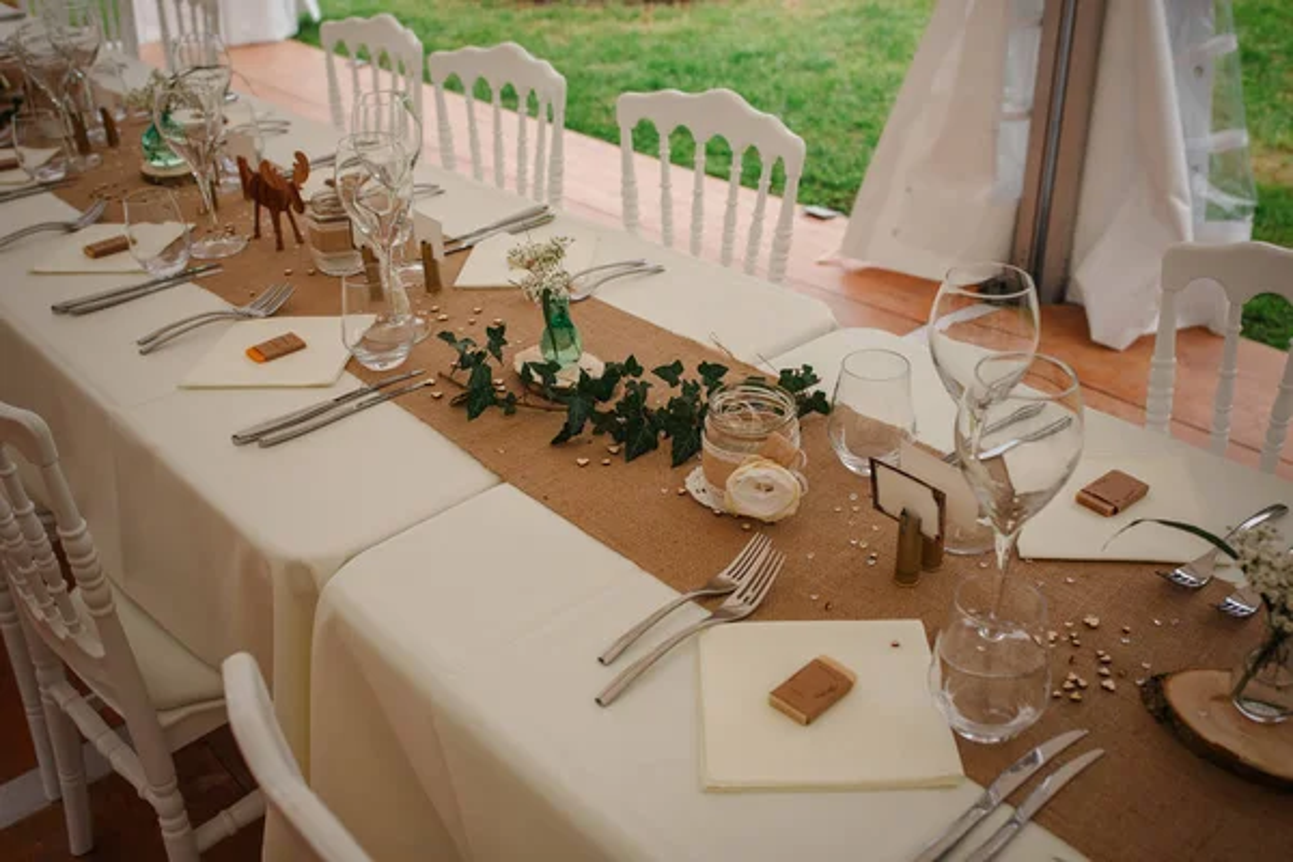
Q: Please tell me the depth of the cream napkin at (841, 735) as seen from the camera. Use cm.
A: 124.0 cm or so.
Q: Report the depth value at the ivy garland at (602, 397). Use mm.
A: I'd say 1598 mm.
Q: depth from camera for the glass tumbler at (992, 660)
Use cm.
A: That's 125.4 cm.
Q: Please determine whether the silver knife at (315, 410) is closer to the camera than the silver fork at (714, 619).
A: No.
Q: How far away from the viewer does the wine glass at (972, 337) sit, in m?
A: 1.409 m.
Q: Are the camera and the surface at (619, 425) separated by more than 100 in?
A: No.
